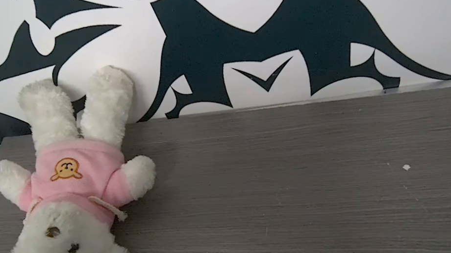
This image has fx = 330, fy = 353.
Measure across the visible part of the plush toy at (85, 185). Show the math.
Physical size ≈ 19.9 cm
Opposite edges: (2, 193), (153, 180)
Size in the image = √((153 − 2)² + (193 − 180)²) = 152 px
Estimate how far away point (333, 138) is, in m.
0.444
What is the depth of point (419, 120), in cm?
41.5
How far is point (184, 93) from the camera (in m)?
0.518
